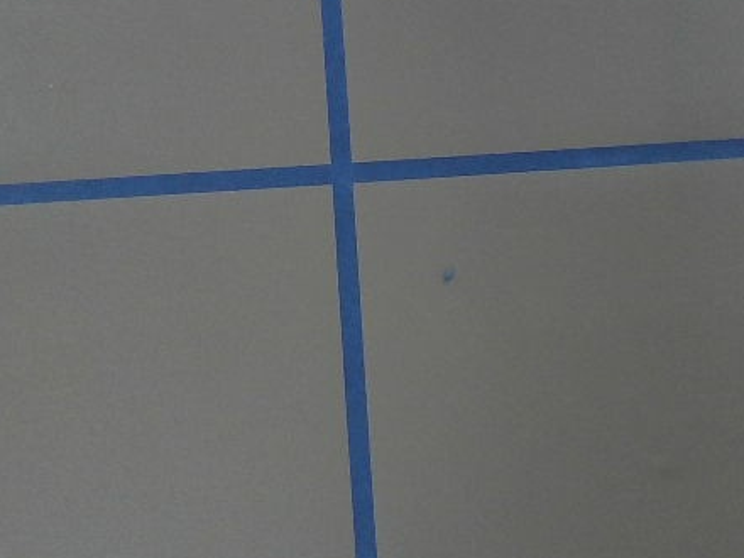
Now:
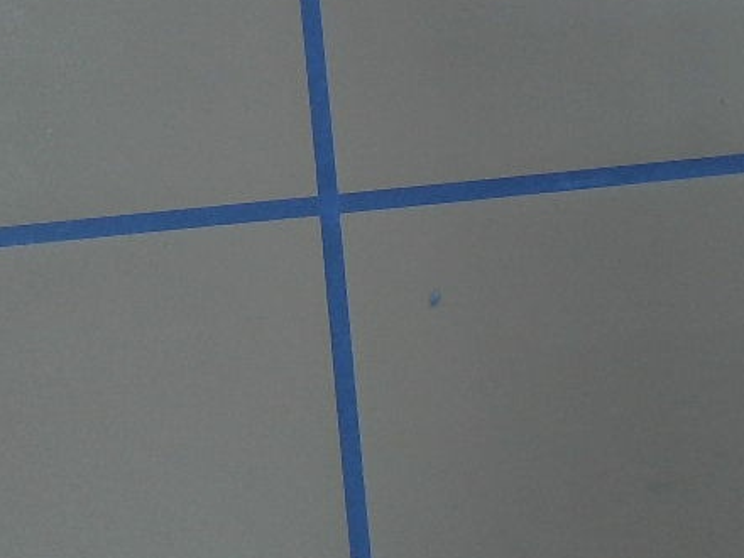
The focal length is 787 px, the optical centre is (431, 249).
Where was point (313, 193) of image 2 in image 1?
[326, 161]
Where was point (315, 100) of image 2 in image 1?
[331, 64]
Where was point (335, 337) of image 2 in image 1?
[345, 310]
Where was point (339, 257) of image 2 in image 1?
[351, 229]
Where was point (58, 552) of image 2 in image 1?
[52, 522]
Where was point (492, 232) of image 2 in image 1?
[510, 208]
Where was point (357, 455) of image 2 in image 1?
[364, 433]
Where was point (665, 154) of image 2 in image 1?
[690, 134]
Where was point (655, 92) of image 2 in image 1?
[682, 69]
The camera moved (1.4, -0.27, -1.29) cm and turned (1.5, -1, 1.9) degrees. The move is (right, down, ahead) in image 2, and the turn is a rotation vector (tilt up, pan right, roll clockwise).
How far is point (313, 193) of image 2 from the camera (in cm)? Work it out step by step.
Match in image 1: (326, 161)
Lens distortion: small
Corrected for the turn = (326, 161) rotated by (-1.5, 1, -1.9) degrees = (338, 185)
Parallax in x = 338 - 313 = 25 px
Pixels from centre = 338 - 431 = -93 px
Depth = (focal length * move right - pixels from centre * move ahead) / parallax = (787 * 1.4 - (-93) * (-1.29)) / 25 = (1101.8 - 119.97) / 25 = 981.83 / 25 = 39.3 cm
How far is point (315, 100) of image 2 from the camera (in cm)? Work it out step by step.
Match in image 1: (331, 64)
Lens distortion: small
Corrected for the turn = (331, 64) rotated by (-1.5, 1, -1.9) degrees = (340, 89)
Parallax in x = 340 - 315 = 25 px
Pixels from centre = 340 - 431 = -91 px
Depth = (focal length * move right - pixels from centre * move ahead) / parallax = (787 * 1.4 - (-91) * (-1.29)) / 25 = (1101.8 - 117.39) / 25 = 984.41 / 25 = 39.4 cm
